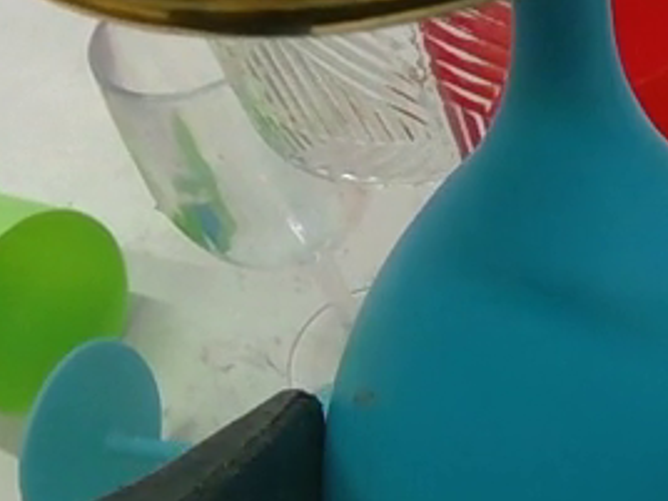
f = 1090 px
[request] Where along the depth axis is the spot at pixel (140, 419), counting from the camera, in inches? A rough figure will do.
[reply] 17 inches.
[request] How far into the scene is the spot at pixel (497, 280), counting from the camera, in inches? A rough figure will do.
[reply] 4 inches.
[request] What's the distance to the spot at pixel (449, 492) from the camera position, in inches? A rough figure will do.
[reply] 5 inches.
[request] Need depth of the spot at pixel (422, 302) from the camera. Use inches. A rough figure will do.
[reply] 5 inches.
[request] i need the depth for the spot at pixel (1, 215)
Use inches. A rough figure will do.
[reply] 18 inches.
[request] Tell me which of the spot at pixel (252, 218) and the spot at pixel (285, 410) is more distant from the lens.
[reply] The spot at pixel (252, 218).
